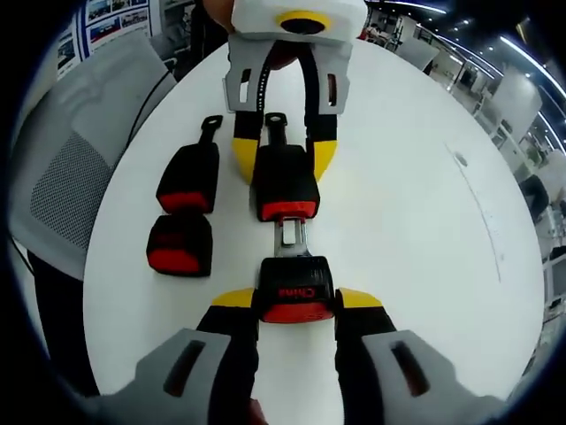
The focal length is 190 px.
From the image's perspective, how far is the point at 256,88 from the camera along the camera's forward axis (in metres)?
0.115

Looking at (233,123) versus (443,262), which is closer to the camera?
(443,262)

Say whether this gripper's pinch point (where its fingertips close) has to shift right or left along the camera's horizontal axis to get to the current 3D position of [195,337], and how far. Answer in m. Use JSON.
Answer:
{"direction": "left", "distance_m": 0.041}

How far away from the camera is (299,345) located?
11.5 centimetres

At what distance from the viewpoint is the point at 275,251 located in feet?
0.485

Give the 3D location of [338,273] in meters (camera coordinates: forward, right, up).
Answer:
(0.146, 0.041, -0.051)

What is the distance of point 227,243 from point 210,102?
0.805ft

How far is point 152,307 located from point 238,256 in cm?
9.3

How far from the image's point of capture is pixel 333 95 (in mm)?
128

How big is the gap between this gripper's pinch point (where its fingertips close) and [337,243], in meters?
0.062

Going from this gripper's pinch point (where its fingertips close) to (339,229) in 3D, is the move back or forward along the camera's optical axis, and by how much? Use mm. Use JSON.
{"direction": "forward", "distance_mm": 40}

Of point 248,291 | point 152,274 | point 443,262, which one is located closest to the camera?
point 248,291

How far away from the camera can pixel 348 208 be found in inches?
7.00

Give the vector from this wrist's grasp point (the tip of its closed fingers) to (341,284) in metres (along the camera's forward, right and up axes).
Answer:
(0.016, 0.040, 0.002)

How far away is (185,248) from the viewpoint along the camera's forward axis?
113mm

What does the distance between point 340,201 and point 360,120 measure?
15.9 cm

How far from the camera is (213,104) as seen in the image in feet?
0.822

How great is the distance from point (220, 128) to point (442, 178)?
13.48 inches

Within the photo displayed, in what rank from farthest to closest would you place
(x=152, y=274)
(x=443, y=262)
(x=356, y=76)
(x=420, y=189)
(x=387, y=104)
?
(x=356, y=76)
(x=387, y=104)
(x=420, y=189)
(x=443, y=262)
(x=152, y=274)

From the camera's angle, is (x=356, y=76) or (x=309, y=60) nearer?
(x=309, y=60)

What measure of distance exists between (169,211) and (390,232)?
209 millimetres

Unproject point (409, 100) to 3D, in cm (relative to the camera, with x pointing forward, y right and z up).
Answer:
(32.8, 29.8, 27.2)

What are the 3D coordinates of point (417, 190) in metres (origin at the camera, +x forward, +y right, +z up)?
(0.203, 0.170, 0.027)

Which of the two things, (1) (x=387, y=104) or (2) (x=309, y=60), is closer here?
(2) (x=309, y=60)

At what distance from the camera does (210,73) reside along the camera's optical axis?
0.320 m

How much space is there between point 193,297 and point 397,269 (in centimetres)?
18.1

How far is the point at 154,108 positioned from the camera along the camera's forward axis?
260 millimetres
